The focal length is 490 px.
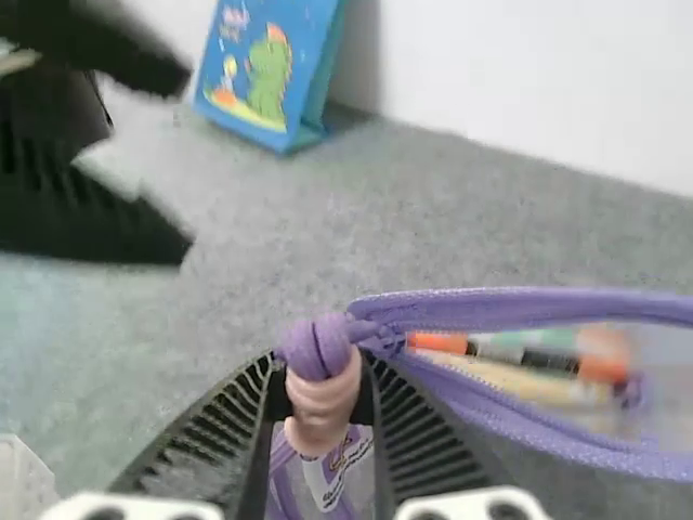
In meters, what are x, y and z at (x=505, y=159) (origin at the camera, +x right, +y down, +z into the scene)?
(0.158, -0.108, 0.520)

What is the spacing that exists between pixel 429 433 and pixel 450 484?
1.3cm

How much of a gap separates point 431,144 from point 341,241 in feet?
0.64

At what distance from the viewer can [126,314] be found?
38.6 centimetres

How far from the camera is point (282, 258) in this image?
0.42m

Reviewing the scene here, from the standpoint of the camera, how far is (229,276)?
410 mm

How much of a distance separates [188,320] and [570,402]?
0.890ft

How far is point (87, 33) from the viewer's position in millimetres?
111

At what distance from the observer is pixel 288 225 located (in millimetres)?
459

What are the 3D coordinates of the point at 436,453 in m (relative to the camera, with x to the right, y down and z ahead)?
(0.015, 0.035, 0.090)

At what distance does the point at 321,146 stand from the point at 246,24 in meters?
0.17

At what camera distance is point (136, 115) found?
1083 millimetres

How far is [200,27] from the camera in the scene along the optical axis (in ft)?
2.55

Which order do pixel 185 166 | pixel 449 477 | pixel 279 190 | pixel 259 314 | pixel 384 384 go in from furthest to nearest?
pixel 185 166, pixel 279 190, pixel 259 314, pixel 384 384, pixel 449 477

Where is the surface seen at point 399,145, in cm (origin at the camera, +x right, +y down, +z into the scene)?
(4.9, -13.3, 56.3)

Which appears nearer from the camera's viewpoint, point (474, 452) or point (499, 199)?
point (474, 452)

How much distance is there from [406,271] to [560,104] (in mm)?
240

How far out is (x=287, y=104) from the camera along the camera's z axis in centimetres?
55.6

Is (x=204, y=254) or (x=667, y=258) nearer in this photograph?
(x=667, y=258)

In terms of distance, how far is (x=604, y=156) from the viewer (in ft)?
1.56

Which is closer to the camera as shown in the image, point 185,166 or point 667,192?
point 667,192

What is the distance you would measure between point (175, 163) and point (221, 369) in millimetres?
327

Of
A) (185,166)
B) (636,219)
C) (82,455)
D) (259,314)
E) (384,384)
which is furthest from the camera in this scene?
(185,166)
